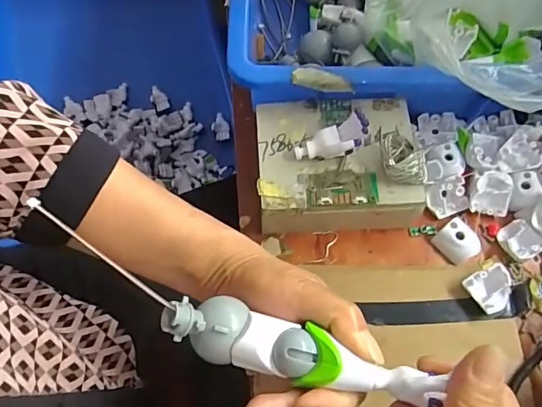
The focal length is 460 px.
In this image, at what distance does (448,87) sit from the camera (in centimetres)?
35.0

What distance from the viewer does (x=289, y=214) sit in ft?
1.106

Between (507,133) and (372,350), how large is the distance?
255mm

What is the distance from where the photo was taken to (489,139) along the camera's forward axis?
38.8 cm

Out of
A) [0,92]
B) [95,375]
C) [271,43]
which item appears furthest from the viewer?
[271,43]

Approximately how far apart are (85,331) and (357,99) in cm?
28.7

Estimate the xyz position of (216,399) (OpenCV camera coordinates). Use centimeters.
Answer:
(-9.2, 33.1, 77.2)

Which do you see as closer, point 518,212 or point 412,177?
point 412,177

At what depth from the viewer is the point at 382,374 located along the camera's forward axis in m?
0.233

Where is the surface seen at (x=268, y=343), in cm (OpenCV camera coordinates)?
(-0.1, 7.3, 24.0)

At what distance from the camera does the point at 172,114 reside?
2.477 feet

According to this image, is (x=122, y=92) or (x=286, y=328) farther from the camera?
(x=122, y=92)

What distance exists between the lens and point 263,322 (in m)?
0.249

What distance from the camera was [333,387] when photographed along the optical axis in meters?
0.234

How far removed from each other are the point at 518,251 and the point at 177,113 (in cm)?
56.7

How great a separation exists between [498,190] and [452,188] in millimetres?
35

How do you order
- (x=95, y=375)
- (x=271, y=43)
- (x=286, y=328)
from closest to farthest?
(x=286, y=328) < (x=95, y=375) < (x=271, y=43)

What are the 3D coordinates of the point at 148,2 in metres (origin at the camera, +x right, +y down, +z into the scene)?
(-0.255, -0.417, 0.950)

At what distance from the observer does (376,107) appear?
36.6cm

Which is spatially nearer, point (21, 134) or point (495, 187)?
point (21, 134)

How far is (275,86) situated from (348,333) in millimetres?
196

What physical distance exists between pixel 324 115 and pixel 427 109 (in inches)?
4.10

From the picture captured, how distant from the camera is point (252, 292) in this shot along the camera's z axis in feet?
0.875
